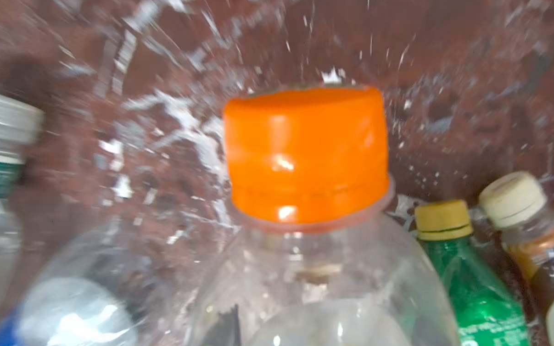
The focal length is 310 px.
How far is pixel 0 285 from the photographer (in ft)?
0.676

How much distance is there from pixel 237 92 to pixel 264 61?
0.98 inches

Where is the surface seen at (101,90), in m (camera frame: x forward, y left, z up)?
(0.202, 0.103, 0.047)

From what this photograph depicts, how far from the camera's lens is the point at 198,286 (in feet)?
0.670

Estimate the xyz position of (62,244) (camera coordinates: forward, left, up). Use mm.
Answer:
(209, 125, -38)

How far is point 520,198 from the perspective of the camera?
0.514ft

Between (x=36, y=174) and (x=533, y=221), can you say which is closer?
(x=533, y=221)

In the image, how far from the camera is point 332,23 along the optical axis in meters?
0.188

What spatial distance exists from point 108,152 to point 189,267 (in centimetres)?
8.2

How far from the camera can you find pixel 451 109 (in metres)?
0.186

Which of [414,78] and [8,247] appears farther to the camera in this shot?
[8,247]

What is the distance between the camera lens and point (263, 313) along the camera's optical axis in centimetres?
6.7

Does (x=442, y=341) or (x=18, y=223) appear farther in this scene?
(x=18, y=223)

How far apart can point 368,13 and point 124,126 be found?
165mm

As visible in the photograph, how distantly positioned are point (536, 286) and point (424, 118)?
11.2 centimetres

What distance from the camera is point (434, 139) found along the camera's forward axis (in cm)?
18.8

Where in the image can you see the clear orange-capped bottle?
(321, 293)

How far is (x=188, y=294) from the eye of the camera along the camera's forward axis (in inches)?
8.07
